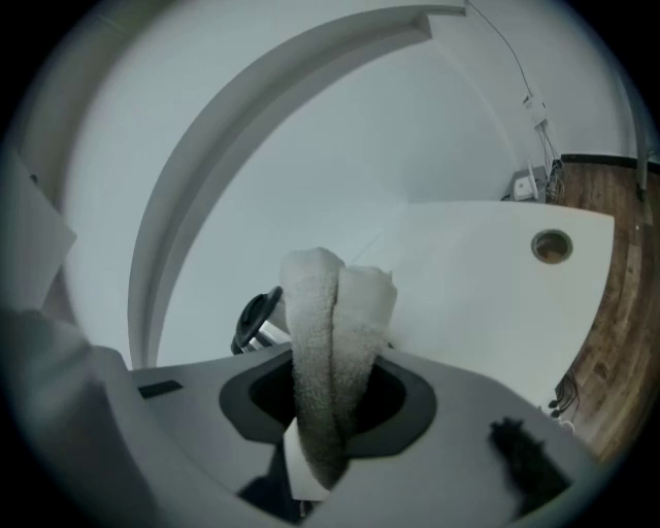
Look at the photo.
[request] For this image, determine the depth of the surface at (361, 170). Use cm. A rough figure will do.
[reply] 51 cm.
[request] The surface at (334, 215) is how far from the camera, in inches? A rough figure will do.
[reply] 22 in.
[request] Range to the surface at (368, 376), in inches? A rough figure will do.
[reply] 3 in.
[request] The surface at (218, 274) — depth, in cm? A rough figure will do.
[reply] 57 cm.
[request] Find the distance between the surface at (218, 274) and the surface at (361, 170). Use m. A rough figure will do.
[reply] 0.70 m.
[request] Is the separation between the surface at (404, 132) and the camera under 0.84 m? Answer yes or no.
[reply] Yes.
